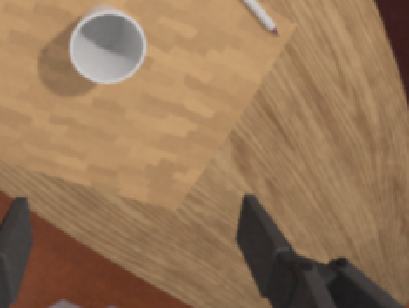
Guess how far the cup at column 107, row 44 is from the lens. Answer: 43.8 centimeters from the camera.
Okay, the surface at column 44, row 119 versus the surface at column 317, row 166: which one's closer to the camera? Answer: The surface at column 44, row 119, I think.
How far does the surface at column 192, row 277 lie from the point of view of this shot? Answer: Estimated at 78.9 centimeters.
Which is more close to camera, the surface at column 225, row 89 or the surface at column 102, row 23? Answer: The surface at column 102, row 23, I think.
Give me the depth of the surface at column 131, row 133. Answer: Roughly 52.9 centimeters.
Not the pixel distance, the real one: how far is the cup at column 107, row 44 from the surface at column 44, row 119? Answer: Roughly 13.7 centimeters in a straight line.
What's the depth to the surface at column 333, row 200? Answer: Roughly 77.6 centimeters.
